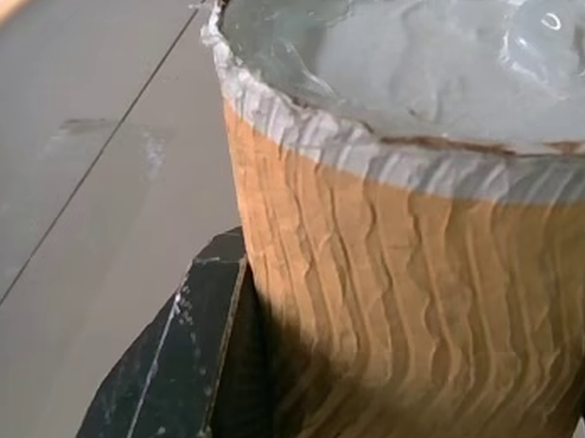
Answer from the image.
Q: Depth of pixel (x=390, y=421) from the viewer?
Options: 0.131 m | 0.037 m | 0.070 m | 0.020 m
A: 0.070 m
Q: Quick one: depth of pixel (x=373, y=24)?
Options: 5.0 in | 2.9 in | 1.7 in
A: 2.9 in
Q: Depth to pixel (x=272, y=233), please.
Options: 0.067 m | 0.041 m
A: 0.067 m
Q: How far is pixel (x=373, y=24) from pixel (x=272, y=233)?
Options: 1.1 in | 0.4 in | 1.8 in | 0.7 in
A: 1.1 in
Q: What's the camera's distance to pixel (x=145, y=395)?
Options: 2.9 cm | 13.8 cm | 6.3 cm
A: 6.3 cm
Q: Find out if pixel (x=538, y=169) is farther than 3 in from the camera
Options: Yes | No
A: No
